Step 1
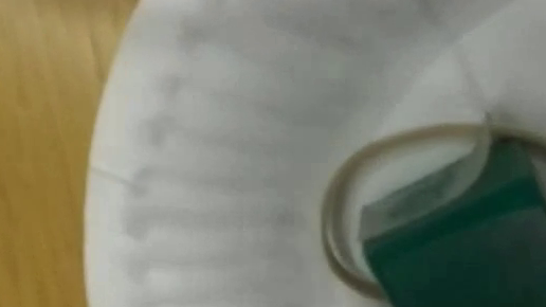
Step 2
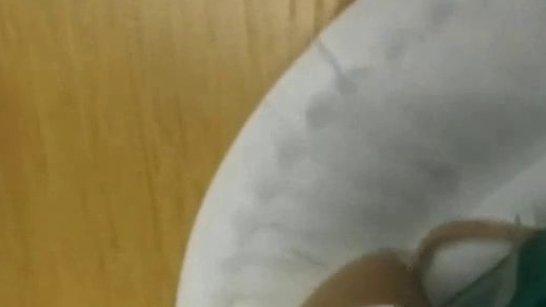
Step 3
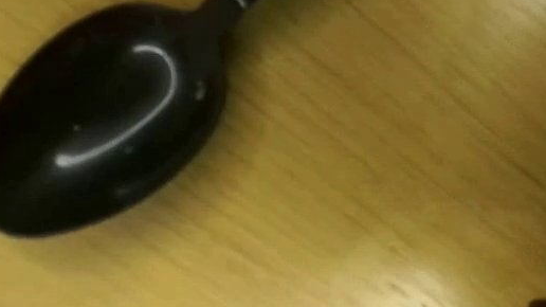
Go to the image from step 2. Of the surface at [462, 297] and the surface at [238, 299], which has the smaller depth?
surface at [462, 297]
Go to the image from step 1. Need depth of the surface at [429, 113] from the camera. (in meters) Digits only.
0.144
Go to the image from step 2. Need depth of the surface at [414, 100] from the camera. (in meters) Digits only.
0.142
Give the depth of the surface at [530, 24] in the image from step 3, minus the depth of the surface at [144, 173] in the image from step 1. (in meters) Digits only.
0.024
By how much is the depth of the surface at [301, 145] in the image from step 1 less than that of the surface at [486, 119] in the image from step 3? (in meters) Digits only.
0.033
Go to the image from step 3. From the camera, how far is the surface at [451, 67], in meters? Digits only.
0.181
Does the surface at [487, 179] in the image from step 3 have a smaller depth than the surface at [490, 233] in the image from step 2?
No.
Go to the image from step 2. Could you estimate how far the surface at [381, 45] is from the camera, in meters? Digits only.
0.139
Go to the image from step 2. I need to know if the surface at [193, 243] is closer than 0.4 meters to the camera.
Yes.
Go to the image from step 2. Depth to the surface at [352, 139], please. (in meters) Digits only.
0.148
